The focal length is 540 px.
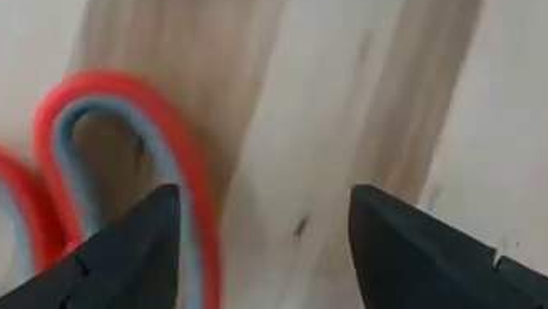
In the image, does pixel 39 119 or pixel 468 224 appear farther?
pixel 468 224

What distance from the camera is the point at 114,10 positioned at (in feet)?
0.385

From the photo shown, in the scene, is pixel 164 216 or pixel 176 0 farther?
pixel 176 0

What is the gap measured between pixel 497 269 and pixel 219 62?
7.3cm

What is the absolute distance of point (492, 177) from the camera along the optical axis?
133 millimetres

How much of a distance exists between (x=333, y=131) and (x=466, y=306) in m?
0.063

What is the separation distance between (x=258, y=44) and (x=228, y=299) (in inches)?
2.34

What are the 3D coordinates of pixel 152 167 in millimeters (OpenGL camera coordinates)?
(-27, -3, -121)

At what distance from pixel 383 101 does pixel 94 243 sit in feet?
0.251

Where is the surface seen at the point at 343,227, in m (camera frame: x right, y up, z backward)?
(0.016, -0.017, -0.129)

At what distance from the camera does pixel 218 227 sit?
0.412 ft

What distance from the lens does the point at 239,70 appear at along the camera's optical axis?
0.402ft

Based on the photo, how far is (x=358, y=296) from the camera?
0.132 m

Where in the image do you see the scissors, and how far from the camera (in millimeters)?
[47,207], 115 millimeters

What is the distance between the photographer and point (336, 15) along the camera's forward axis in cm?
12.4

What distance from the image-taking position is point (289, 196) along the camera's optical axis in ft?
0.416

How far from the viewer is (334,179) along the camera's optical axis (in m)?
0.128
